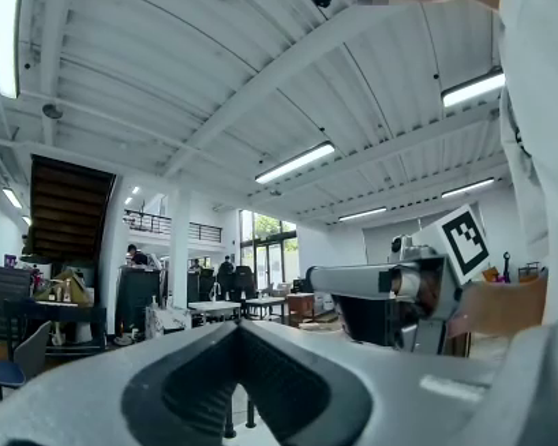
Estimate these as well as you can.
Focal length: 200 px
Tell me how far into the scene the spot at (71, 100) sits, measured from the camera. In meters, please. About 1.26 m
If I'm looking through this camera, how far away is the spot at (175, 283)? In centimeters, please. About 259 cm
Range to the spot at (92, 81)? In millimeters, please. About 1184 mm
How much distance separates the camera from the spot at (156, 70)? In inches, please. About 53 in
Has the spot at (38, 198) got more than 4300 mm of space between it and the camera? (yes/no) No
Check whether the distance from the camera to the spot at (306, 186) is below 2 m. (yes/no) No
